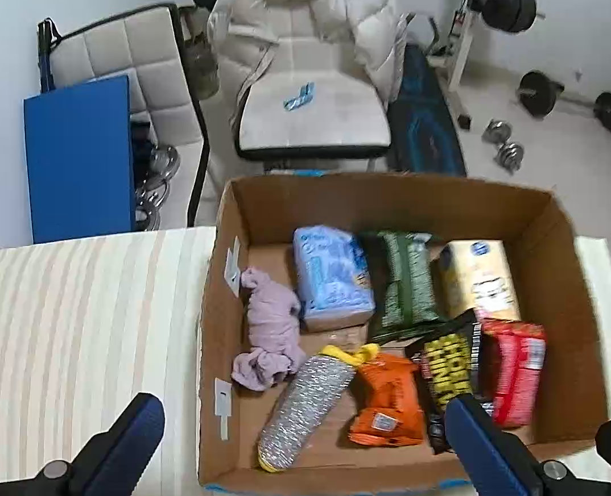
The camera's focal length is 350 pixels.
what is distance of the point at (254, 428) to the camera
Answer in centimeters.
28.7 cm
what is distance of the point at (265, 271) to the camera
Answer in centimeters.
36.6 cm
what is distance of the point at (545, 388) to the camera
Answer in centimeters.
27.7 cm
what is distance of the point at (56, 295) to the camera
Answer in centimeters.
36.4 cm
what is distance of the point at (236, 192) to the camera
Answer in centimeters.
31.1 cm
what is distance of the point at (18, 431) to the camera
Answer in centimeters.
27.3 cm
